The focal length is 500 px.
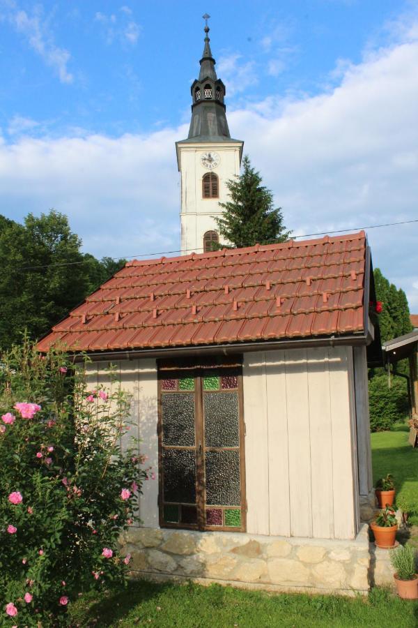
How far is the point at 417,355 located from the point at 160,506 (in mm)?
14028

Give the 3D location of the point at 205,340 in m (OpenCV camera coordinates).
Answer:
(-0.03, 0.30, 5.49)

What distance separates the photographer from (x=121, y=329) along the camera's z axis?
6328mm

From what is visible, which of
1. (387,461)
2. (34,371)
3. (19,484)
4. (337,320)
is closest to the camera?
(19,484)

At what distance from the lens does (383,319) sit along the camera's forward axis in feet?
97.9

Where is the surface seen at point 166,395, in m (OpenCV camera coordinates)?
(-0.52, 1.00, 6.06)

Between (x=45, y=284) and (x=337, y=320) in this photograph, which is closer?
(x=337, y=320)

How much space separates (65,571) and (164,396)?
2.39 metres

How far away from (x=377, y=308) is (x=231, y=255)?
8.25 ft

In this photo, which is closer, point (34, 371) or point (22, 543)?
point (22, 543)

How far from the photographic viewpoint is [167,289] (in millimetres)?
7113

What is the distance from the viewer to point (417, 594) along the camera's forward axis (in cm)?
486

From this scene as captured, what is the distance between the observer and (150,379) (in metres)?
6.14

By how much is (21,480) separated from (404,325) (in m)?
29.6

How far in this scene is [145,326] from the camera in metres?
6.22

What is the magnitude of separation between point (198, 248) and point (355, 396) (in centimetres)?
2790

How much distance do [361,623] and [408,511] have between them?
3798 mm

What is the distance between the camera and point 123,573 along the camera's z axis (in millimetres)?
4262

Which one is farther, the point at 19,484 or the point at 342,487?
the point at 342,487

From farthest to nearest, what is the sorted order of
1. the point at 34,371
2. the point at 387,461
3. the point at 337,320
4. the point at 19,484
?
the point at 387,461 → the point at 337,320 → the point at 34,371 → the point at 19,484

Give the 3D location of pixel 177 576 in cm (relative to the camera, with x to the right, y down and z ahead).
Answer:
(-36, 298, 563)

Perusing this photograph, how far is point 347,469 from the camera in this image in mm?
5180

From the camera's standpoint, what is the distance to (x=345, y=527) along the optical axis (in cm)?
512
